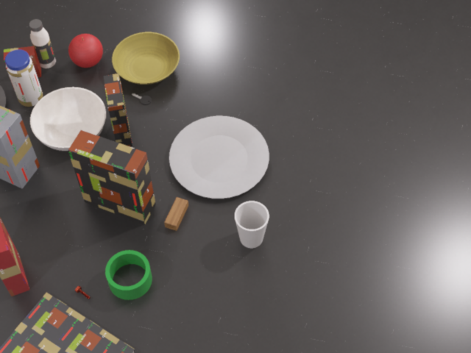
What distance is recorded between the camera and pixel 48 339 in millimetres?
1655

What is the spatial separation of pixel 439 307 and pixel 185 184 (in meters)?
0.616

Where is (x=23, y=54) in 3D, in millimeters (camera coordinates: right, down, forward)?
(-493, -284, 1894)

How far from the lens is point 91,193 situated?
5.888ft

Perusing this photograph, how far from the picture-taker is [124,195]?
173.9 centimetres

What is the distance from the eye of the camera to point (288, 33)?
2.121m

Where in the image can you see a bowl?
(67, 116)

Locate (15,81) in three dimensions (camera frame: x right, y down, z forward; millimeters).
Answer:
(-516, -222, 1916)

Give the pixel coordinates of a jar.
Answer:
(23, 77)

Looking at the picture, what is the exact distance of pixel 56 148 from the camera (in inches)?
73.56

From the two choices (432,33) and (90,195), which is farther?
(432,33)

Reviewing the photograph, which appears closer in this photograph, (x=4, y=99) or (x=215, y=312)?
(x=215, y=312)

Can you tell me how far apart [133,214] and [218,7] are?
67.7cm

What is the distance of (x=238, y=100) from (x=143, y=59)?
0.900 feet

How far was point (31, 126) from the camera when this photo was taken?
1894 mm

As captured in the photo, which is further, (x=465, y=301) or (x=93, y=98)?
(x=93, y=98)

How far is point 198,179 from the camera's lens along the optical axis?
1872 mm

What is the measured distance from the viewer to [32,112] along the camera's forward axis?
1.915 m

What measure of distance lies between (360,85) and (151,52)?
1.751 ft
